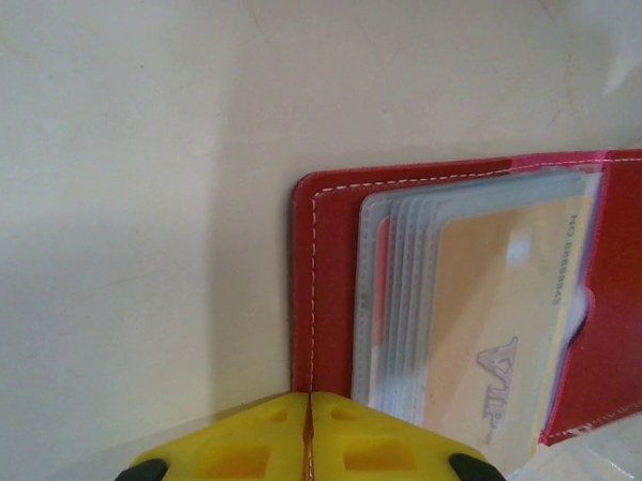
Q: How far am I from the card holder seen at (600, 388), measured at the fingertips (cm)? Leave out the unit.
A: 11.6
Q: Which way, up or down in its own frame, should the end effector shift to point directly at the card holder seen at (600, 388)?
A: down
